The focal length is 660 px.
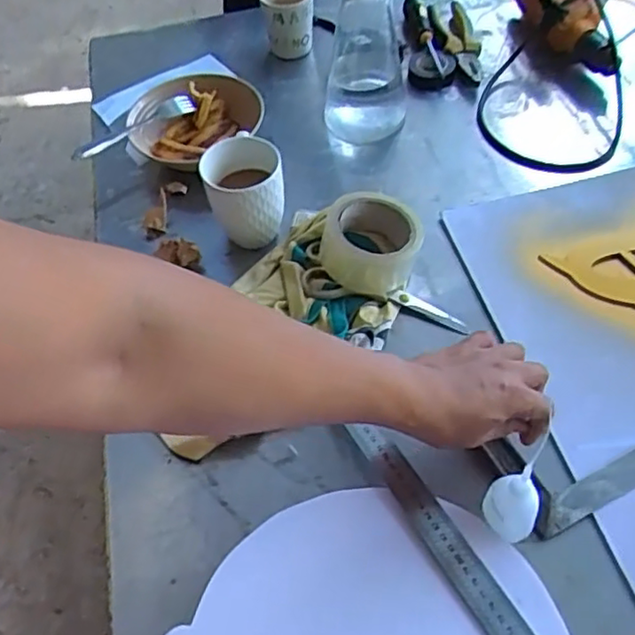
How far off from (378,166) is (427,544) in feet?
1.66

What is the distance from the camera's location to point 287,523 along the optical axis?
1.790ft

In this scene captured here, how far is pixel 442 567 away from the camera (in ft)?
1.68

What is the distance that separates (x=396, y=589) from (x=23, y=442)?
117.6cm

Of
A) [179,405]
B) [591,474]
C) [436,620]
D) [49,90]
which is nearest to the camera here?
[179,405]

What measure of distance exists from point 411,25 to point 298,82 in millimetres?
221

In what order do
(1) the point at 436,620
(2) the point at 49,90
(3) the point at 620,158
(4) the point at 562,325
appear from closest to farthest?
(1) the point at 436,620, (4) the point at 562,325, (3) the point at 620,158, (2) the point at 49,90

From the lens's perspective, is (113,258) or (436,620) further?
(436,620)

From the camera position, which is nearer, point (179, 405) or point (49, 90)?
point (179, 405)

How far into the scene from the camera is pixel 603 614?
1.660ft

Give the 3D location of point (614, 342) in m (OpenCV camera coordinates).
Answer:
(0.294, 0.025, 0.653)

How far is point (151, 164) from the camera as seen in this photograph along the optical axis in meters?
0.81

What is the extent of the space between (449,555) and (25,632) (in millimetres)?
1063

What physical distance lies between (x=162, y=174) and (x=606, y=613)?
645 millimetres

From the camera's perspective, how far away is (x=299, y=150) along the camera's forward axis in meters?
0.85

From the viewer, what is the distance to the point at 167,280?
1.050 feet

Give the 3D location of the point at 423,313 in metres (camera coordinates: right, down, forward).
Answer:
(0.109, -0.004, 0.677)

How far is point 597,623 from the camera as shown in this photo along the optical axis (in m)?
0.50

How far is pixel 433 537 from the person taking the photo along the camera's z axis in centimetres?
52.3

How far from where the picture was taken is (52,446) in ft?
4.76

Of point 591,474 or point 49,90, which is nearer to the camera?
point 591,474

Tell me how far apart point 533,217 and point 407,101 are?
26.3 centimetres

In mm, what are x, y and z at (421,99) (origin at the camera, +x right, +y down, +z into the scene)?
(141, -295, 893)
